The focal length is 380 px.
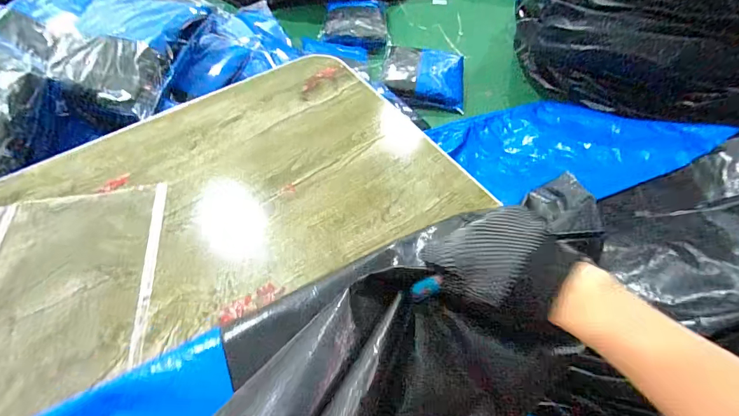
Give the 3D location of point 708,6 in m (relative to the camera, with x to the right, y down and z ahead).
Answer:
(0.849, -0.506, 0.962)

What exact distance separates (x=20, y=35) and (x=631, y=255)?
1.347 m

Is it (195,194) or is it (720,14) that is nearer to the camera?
(195,194)

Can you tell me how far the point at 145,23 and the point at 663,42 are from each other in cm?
124.4

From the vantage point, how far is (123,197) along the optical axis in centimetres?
53.0

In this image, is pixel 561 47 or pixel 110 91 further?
pixel 561 47

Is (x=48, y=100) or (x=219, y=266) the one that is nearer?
(x=219, y=266)

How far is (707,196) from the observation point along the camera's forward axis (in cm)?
86.3

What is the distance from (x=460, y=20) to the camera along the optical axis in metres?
1.624

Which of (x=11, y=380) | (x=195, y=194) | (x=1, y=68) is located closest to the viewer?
(x=11, y=380)

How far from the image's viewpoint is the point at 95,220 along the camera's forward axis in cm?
50.6

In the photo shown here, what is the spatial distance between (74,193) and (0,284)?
13.9 cm

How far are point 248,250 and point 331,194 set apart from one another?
0.429ft

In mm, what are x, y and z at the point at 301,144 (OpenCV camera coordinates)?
(-104, -96, 582)

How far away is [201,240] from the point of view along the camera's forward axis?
0.484 meters

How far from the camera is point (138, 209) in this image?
51.8 centimetres

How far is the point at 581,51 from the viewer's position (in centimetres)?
111.6

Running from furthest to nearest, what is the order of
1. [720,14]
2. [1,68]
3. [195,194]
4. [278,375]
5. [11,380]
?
[720,14] → [1,68] → [195,194] → [11,380] → [278,375]

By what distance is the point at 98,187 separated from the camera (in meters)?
0.540

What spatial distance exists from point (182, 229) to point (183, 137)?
0.166 meters

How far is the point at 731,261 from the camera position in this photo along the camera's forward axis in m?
0.701

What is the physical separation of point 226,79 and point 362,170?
0.472 meters

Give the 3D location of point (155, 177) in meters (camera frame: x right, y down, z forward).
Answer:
(-0.302, -0.043, 0.541)
